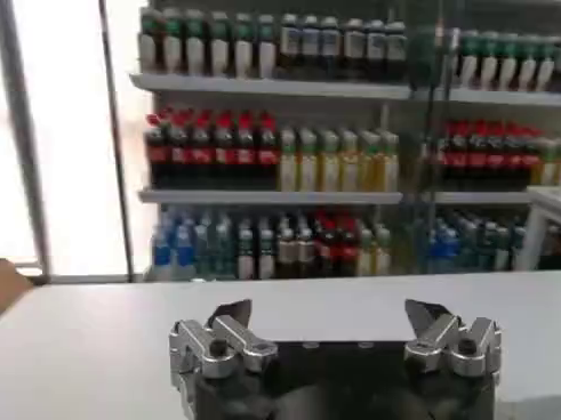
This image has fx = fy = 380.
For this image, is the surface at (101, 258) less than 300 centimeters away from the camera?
Yes
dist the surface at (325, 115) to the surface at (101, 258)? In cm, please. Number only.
133.7
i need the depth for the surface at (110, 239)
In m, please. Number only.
1.951
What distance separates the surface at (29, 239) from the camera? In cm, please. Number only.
193.7
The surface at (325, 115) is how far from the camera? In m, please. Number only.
1.552
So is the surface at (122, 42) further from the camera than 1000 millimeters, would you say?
Yes
